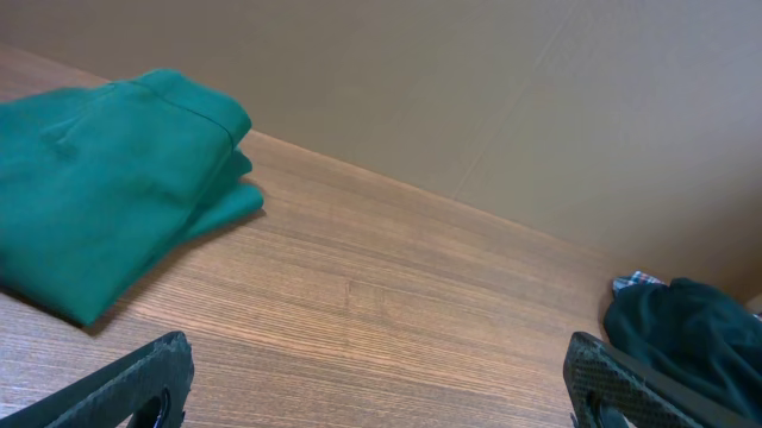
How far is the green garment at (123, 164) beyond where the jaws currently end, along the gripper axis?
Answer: 8.4 inches
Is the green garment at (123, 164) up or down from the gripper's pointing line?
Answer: down
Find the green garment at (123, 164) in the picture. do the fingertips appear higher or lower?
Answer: lower
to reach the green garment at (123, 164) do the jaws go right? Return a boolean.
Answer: false
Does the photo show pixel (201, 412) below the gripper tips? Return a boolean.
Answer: true
